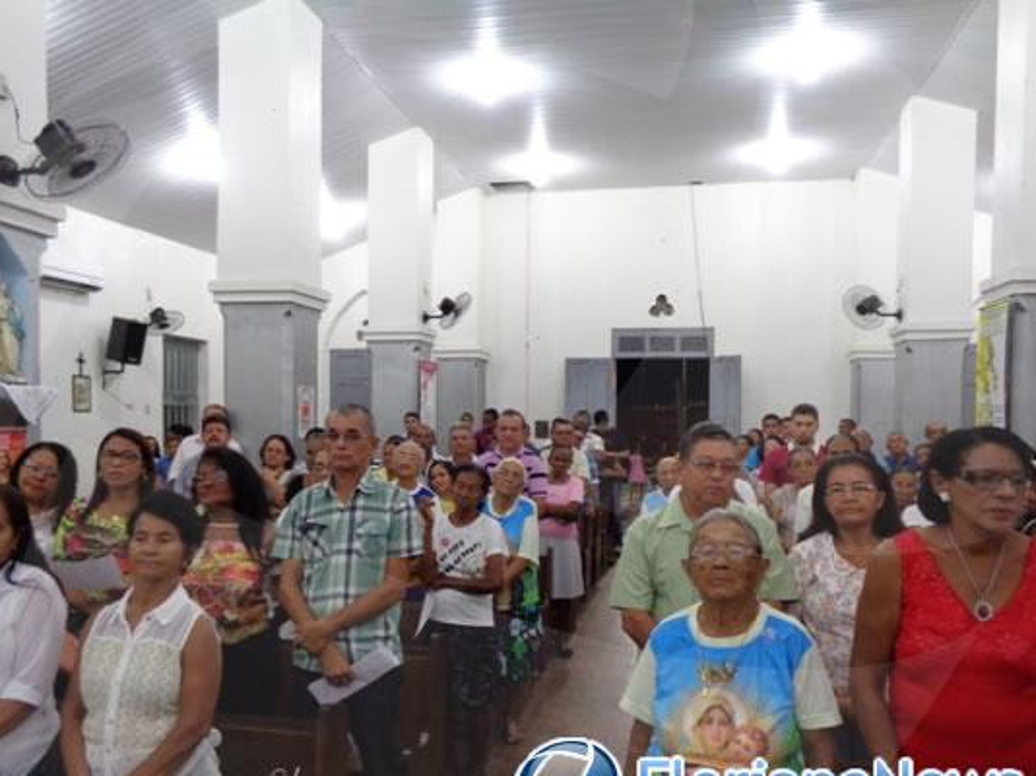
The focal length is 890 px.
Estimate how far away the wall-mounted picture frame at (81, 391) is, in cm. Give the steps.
Opposite edges: (81, 374), (81, 413)
Actual span ≈ 18.6 cm
Span in the image = 413 - 374 = 39 px
Depth = focal length · actual span / span in the image = 890 · 18.6 / 39 = 424.5 cm
